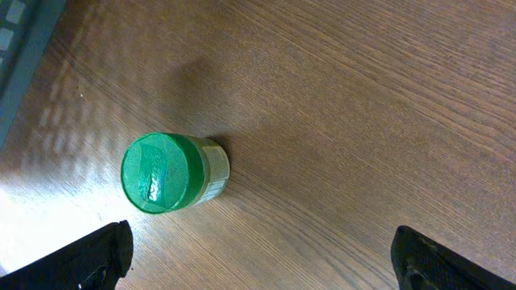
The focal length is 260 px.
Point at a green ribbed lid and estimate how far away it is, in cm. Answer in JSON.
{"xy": [162, 162], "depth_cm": 20.6}
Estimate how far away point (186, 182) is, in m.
0.200
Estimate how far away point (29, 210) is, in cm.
36.8
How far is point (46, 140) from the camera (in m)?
0.364
